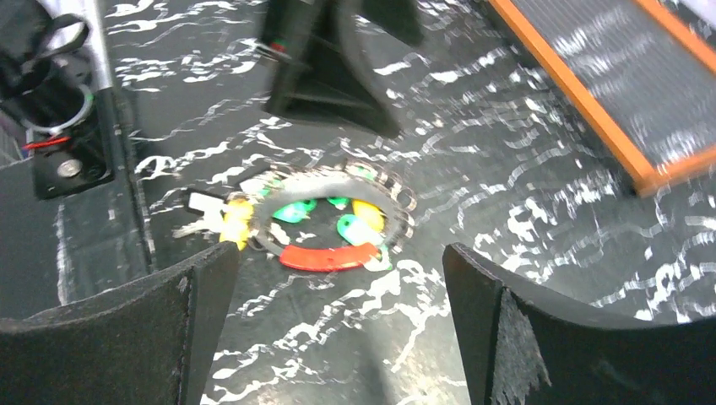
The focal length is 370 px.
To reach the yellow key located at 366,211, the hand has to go right.
